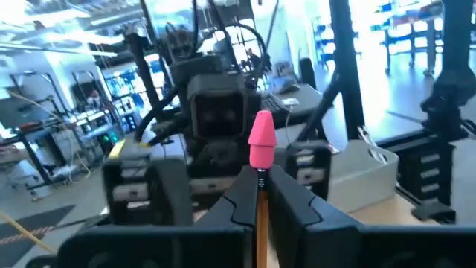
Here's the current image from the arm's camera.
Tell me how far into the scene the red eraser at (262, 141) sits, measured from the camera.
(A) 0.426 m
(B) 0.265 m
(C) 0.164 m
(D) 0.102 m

D

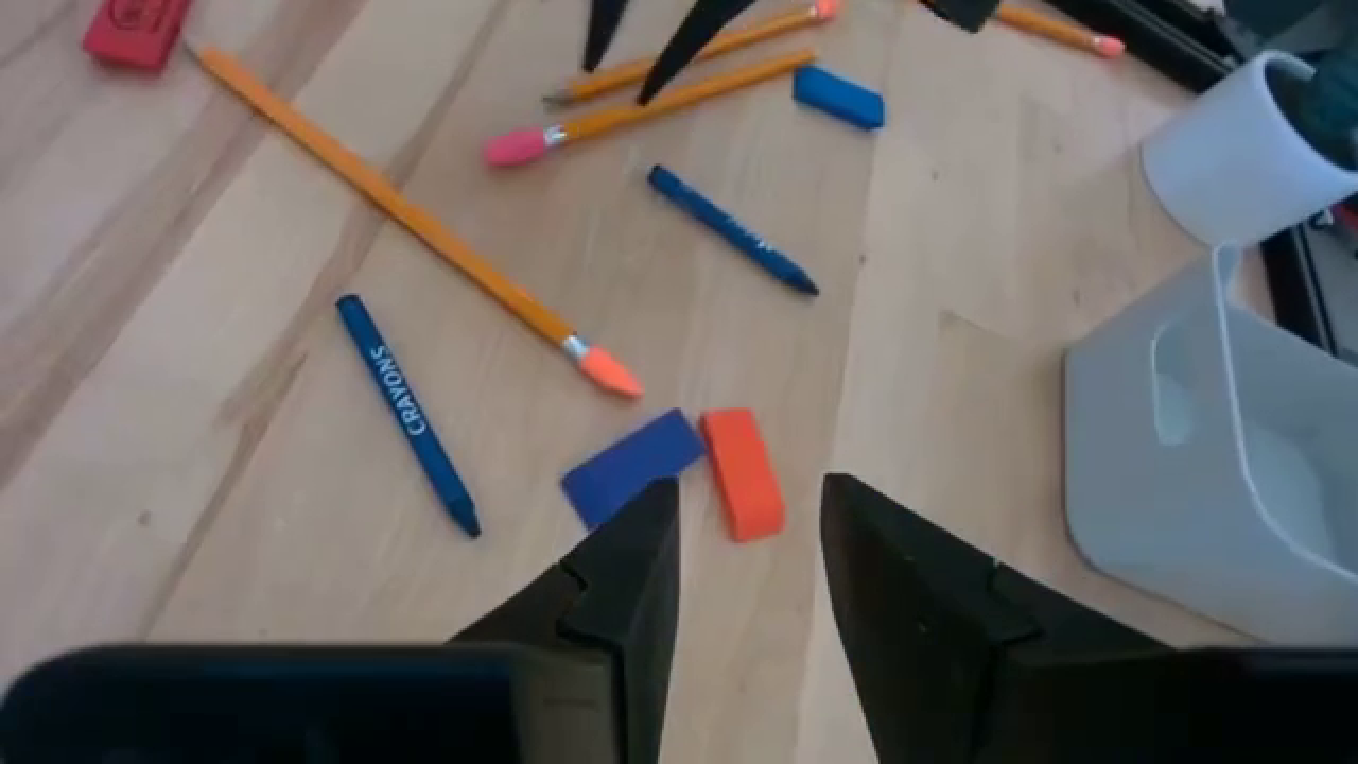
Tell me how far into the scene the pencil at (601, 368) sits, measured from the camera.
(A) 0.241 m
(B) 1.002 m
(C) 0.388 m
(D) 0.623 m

A

